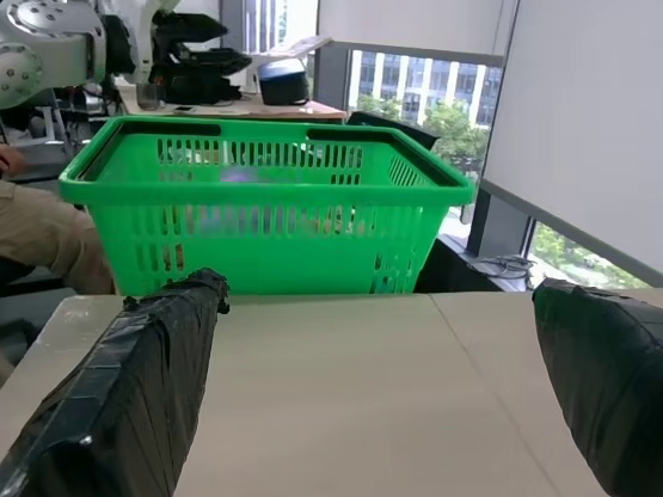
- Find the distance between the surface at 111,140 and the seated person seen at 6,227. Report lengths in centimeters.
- Around 63.0 centimeters.
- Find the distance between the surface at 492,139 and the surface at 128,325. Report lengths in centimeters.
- Around 127.5 centimeters.
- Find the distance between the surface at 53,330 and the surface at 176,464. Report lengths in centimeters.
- Around 36.2 centimeters.
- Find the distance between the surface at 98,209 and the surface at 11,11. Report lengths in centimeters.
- Around 15.8 centimeters.
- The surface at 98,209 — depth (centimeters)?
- Around 39.4 centimeters.
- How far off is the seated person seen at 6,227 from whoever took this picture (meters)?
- Around 0.920 meters.
